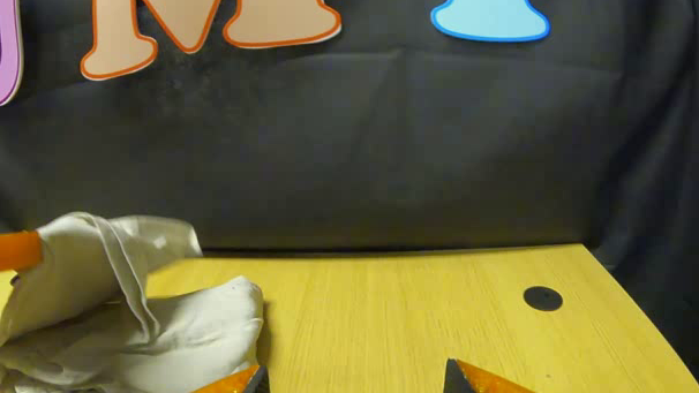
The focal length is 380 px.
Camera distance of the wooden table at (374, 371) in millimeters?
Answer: Approximately 344 millimeters
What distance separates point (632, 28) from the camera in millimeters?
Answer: Approximately 392 millimeters
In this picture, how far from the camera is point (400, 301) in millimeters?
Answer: Approximately 460 millimeters
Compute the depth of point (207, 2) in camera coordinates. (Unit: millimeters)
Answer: Approximately 401 millimeters
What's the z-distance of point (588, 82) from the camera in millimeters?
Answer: Approximately 430 millimeters
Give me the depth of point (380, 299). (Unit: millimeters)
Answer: Approximately 468 millimeters
